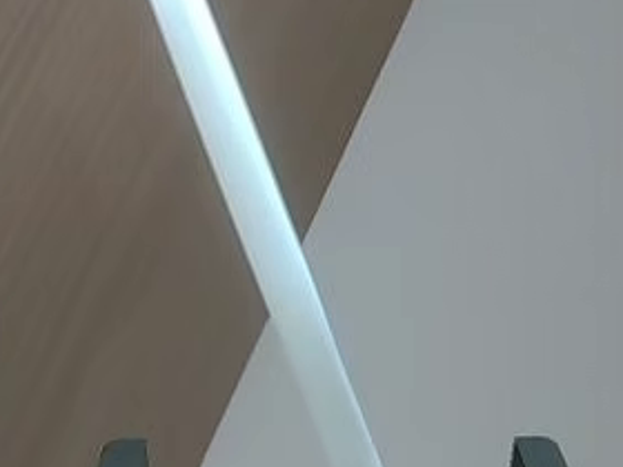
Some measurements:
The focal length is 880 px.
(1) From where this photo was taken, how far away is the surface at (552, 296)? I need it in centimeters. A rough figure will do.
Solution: 69 centimeters
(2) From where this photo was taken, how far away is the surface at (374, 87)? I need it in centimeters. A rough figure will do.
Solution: 84 centimeters
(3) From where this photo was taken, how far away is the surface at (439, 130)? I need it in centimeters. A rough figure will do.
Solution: 78 centimeters
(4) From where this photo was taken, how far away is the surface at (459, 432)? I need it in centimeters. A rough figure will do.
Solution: 68 centimeters
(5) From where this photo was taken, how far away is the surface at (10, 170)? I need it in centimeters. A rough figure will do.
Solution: 43 centimeters
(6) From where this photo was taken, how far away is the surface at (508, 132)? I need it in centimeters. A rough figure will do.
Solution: 75 centimeters
